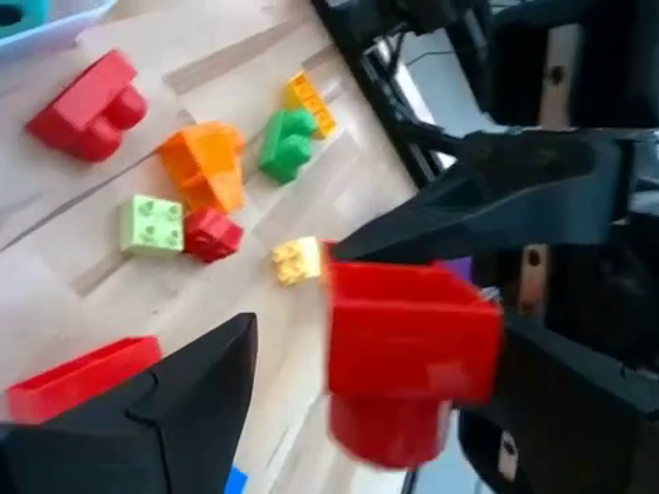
is the camera less than 280 mm away from point <7, 21>
Answer:
Yes.
So how far away from us is point <217, 450> in this picture? Use mm. Tell me briefly.
Answer:
Depth: 79 mm.
Report the depth value at point <293, 217>. Use mm. Tell me briefly.
Answer:
400 mm from the camera.
